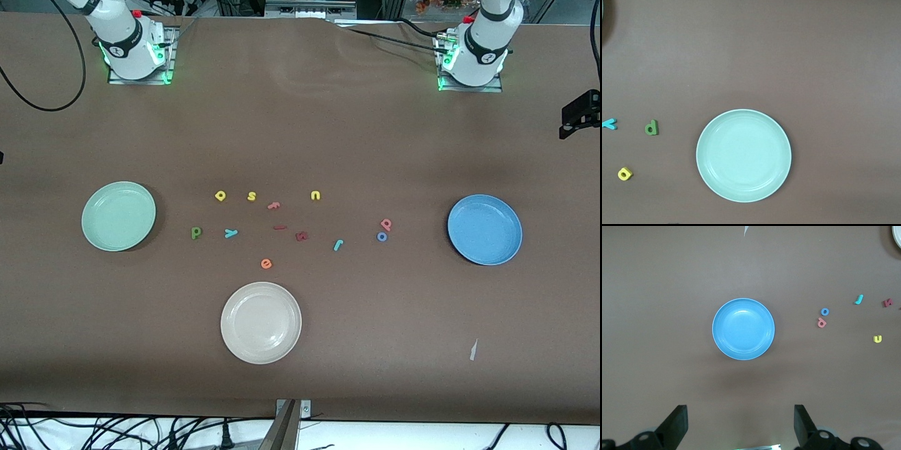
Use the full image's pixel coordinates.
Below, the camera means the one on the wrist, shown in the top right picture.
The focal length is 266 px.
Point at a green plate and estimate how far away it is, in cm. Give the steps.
Location: (743, 155)
Endpoints: (696, 155), (791, 155)
Size in pixels = 791 − 696 = 95 px
Actual size ≈ 20.1 cm
Distance = focal length × actual size ÷ size in pixels = 266 × 20.1 ÷ 95 = 56.3 cm
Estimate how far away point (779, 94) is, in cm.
55.8
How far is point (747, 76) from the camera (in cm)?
55.4
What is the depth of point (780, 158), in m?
0.567
